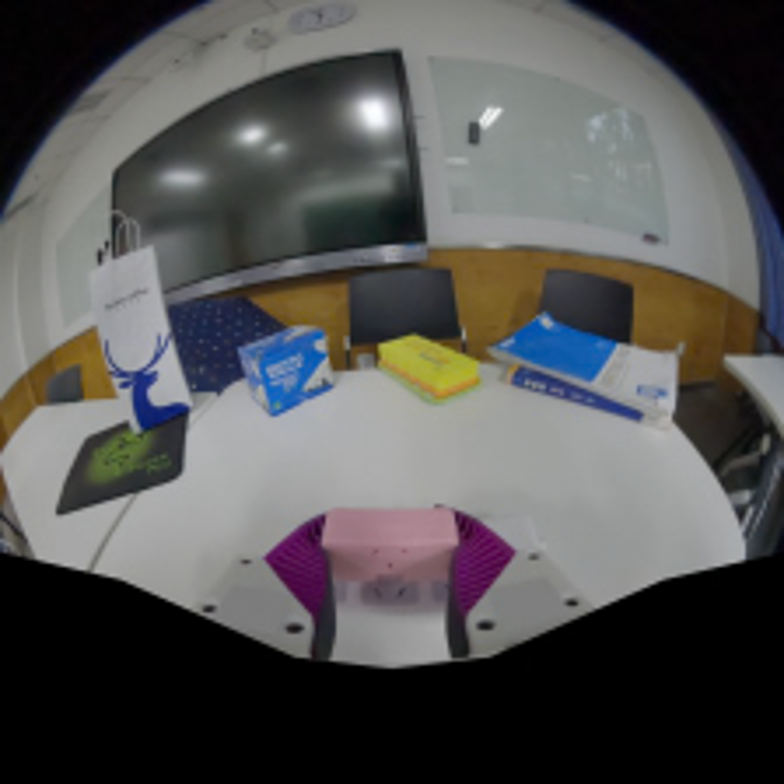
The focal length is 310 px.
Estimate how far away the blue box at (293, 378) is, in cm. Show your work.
Actual size ≈ 9.9 cm
Endpoints: (277, 337), (303, 402)
Size in the image = sqrt((303 - 277)^2 + (402 - 337)^2) = 70 px
Distance from the camera = focal length * actual size / size in the image = 310 * 9.9 / 70 = 43.8 cm
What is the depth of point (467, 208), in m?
1.22
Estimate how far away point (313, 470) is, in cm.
30.5
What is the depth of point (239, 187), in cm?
105.1
